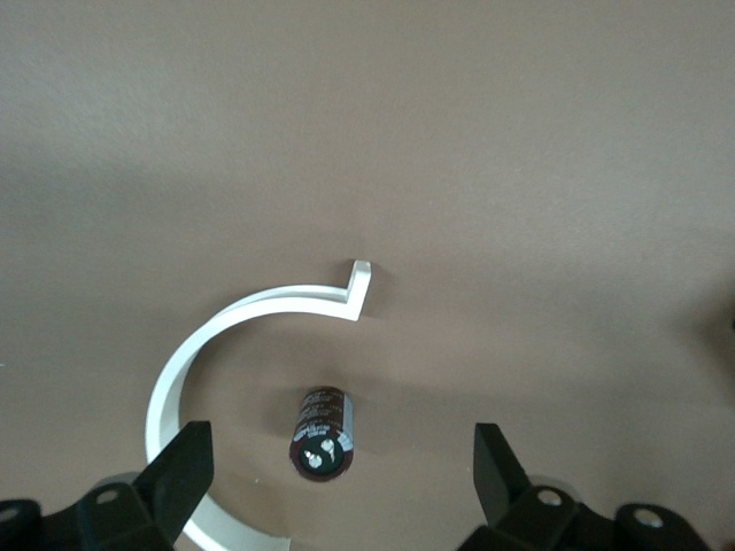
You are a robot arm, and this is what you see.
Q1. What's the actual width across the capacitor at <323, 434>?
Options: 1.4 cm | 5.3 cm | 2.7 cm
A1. 2.7 cm

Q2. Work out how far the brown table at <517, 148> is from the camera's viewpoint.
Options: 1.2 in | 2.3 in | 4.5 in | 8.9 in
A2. 8.9 in

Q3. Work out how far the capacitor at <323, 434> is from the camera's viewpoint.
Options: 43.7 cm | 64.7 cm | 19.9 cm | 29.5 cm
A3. 19.9 cm

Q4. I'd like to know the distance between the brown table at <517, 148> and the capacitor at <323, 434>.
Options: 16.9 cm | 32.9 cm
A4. 16.9 cm

